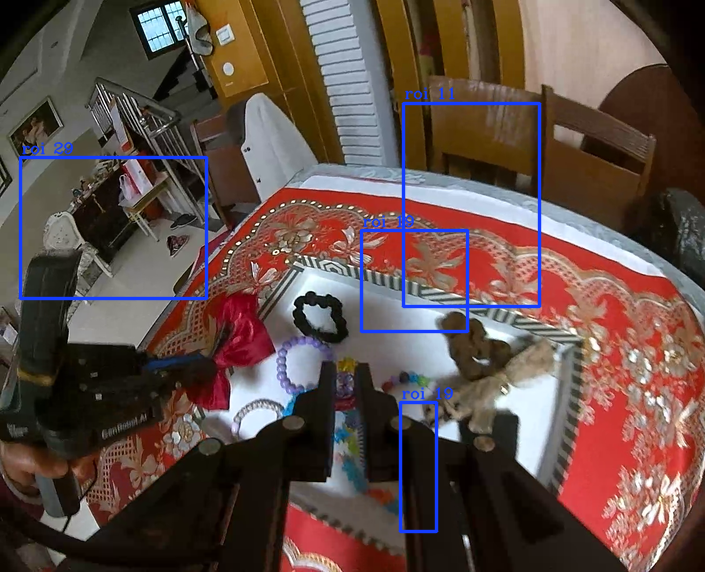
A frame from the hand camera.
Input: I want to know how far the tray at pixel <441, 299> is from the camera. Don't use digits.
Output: twenty-six centimetres
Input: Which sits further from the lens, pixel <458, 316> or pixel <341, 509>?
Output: pixel <458, 316>
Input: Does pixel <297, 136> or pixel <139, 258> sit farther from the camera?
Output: pixel <139, 258>
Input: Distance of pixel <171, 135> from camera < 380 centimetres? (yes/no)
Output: yes
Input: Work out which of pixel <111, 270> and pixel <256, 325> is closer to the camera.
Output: pixel <256, 325>
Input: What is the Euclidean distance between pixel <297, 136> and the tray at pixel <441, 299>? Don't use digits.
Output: eighty centimetres
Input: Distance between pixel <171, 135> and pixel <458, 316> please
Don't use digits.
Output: two hundred thirty-four centimetres
